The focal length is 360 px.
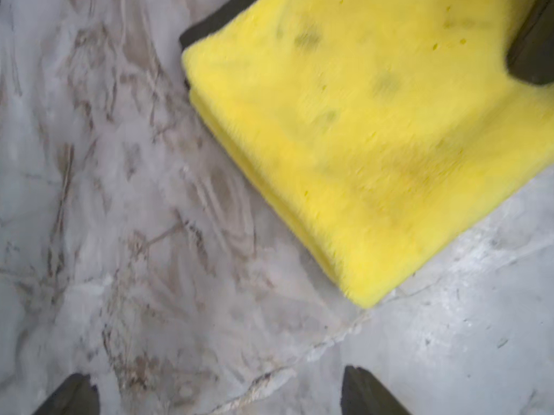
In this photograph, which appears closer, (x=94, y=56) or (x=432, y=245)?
(x=432, y=245)

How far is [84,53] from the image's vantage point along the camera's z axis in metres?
0.19

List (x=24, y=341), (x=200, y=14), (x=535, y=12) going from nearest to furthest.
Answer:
1. (x=535, y=12)
2. (x=200, y=14)
3. (x=24, y=341)

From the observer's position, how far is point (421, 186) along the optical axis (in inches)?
6.61

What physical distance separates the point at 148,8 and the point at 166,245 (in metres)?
0.13

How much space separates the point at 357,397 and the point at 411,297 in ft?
0.39

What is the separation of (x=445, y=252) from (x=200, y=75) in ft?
0.47

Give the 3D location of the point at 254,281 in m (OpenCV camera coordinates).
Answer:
(-0.013, 0.037, 0.200)

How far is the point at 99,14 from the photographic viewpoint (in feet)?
0.62

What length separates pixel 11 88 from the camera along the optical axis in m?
0.20

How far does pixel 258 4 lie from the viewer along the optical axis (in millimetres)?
168

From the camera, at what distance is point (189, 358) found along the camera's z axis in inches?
8.11

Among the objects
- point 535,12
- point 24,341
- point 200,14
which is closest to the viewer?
point 535,12

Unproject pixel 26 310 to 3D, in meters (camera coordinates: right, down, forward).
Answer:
(-0.156, 0.060, 0.208)

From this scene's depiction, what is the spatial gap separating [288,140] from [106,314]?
143mm

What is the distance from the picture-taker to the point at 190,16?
18.9 centimetres

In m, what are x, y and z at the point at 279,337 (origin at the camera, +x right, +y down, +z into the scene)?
(-0.001, 0.065, 0.202)

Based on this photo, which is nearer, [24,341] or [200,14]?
[200,14]

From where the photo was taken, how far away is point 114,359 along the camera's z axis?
20.8 cm

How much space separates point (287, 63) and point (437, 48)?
0.07 m

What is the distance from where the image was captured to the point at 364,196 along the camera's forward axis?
169mm

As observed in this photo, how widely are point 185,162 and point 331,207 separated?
0.08m

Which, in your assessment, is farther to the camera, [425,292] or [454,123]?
[425,292]
